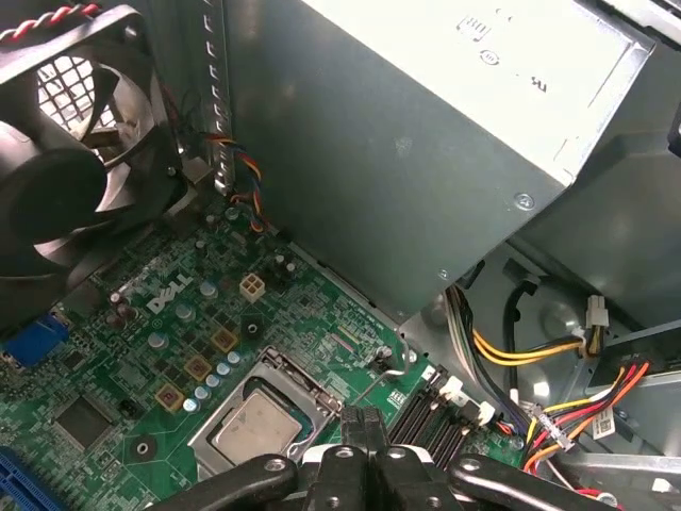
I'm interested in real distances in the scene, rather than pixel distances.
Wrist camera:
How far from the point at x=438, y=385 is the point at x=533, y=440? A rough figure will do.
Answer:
50 millimetres
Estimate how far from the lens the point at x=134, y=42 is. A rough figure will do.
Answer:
116 millimetres
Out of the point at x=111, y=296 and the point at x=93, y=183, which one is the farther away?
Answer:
the point at x=111, y=296
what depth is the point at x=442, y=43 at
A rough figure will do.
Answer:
128 millimetres
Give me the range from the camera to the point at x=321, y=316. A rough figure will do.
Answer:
234 millimetres
